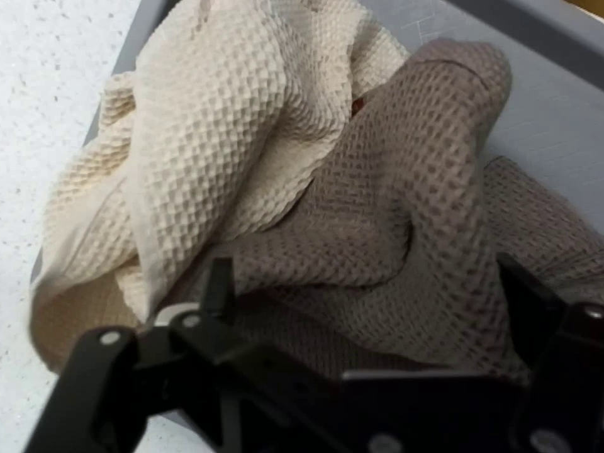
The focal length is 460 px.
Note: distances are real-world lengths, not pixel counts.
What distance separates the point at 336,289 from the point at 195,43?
0.404 feet

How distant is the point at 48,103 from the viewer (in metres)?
0.248

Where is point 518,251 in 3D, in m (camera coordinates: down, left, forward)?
(0.011, -0.095, 0.208)

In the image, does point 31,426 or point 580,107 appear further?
point 31,426

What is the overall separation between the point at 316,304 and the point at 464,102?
109 mm

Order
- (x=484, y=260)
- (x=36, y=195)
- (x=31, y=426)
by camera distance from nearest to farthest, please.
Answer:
(x=484, y=260)
(x=36, y=195)
(x=31, y=426)

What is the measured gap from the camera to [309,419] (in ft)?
0.250

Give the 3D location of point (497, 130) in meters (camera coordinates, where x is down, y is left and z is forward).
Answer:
(-0.051, -0.103, 0.250)

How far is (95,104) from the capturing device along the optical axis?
0.248 metres

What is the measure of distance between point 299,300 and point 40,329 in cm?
11.1

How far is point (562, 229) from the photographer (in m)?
0.210

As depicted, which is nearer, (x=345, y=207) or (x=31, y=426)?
(x=345, y=207)

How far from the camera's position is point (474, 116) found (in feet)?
0.495

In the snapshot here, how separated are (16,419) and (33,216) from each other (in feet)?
0.486

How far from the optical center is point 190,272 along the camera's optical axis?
0.182 m

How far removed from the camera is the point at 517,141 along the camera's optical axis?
0.827ft

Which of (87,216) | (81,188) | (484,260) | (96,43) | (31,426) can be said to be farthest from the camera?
(31,426)

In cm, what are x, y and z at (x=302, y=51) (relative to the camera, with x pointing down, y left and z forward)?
(-8.2, 0.0, 21.6)

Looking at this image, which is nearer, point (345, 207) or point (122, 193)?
point (122, 193)

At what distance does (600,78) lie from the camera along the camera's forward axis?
0.238m

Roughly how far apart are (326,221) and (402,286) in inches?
1.88

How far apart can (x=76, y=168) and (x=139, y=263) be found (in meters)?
0.066

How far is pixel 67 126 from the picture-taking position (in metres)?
0.251
